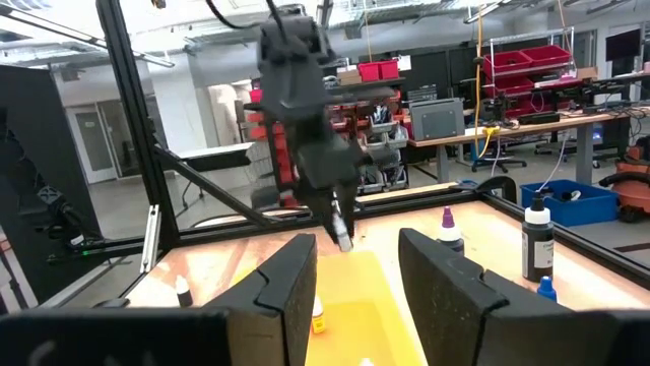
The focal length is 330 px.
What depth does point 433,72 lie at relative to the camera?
456.1 cm

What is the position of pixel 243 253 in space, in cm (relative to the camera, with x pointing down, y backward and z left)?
(13.7, -65.2, 16.6)

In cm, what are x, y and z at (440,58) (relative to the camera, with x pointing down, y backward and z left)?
(-175.6, -454.5, -158.0)

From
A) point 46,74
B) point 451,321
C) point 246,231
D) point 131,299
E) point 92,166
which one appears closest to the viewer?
point 451,321

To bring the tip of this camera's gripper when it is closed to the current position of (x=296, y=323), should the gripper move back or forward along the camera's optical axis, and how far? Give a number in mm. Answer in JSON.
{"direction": "back", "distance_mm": 41}

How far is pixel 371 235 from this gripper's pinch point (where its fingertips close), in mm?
552

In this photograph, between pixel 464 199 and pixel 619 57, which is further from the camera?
pixel 619 57

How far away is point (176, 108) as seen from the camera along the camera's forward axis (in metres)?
4.46

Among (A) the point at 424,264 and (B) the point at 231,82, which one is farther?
(B) the point at 231,82

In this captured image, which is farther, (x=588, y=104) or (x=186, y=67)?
(x=186, y=67)

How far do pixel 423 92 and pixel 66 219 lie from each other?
442.5 centimetres

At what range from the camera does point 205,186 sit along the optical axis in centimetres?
71.9

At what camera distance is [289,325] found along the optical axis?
2.45 inches

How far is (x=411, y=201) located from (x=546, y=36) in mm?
5193

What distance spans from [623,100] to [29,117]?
4.84 m

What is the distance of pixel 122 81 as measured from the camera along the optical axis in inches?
25.49

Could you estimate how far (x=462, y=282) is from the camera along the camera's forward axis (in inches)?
2.68

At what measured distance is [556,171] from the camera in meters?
3.26

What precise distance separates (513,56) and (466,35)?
27.20 inches

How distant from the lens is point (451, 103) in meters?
2.25

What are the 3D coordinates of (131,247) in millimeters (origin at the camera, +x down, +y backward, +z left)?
(143, -742, 445)

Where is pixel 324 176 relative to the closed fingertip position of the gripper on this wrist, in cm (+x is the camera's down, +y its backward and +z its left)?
(-2.7, -23.1, 1.3)

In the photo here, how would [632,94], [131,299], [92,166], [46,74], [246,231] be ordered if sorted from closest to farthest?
[131,299], [246,231], [46,74], [632,94], [92,166]

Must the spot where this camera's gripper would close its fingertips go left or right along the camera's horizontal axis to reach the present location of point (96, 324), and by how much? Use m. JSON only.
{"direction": "left", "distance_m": 0.035}

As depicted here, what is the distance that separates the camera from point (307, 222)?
0.74m

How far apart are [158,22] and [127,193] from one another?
2.21 meters

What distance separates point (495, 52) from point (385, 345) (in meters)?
5.27
